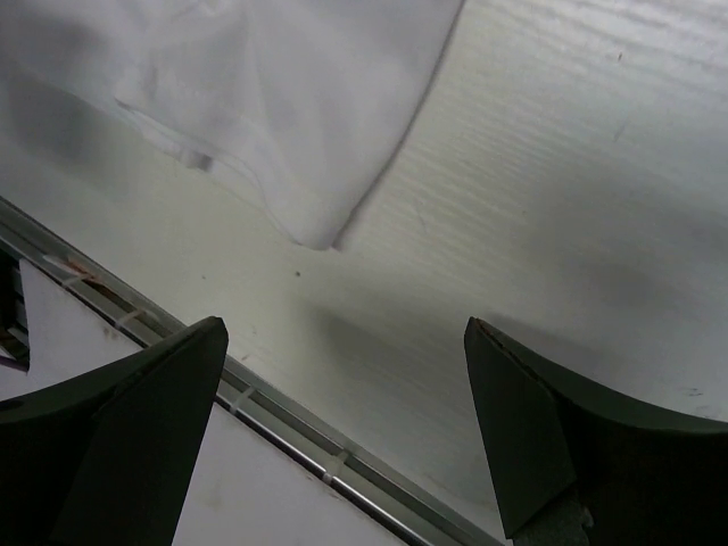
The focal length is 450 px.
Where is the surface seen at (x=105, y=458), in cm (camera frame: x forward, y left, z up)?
(8.0, 4.7, -3.2)

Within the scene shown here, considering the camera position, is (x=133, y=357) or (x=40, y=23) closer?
(x=133, y=357)

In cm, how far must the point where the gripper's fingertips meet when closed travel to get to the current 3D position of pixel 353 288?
3.9

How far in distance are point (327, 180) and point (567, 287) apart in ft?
0.315

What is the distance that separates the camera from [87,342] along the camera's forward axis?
29.8 centimetres

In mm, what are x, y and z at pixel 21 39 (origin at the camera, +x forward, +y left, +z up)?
(238, 185, 130)

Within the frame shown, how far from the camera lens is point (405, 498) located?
211 mm

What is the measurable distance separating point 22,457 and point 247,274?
155mm

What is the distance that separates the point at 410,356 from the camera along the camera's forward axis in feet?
0.602

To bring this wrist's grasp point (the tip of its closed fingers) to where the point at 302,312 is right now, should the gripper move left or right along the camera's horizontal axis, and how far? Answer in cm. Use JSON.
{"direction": "left", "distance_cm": 2.2}

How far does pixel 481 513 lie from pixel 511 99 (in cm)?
16.6

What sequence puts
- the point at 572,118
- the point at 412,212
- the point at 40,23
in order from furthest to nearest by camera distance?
the point at 40,23 → the point at 412,212 → the point at 572,118

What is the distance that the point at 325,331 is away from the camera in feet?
0.659

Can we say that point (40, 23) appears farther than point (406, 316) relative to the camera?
Yes

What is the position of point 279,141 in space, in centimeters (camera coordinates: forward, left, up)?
(18.1, 3.5, 5.6)

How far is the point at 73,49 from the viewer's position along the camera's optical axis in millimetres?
221

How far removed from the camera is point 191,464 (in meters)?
0.121

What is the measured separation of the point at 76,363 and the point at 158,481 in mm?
268

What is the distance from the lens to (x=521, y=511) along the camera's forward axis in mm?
98

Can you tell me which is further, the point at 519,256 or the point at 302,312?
the point at 302,312

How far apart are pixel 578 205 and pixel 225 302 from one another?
0.167 metres

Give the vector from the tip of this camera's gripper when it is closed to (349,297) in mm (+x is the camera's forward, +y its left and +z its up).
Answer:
(39, 0, 9)

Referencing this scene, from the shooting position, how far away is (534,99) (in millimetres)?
133

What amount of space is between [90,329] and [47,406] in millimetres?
251

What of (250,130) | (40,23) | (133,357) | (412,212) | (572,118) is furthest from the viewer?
(40,23)

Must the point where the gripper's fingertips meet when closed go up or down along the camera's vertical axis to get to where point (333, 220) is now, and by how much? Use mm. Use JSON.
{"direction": "up", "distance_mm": 40}

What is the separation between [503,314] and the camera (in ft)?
0.522
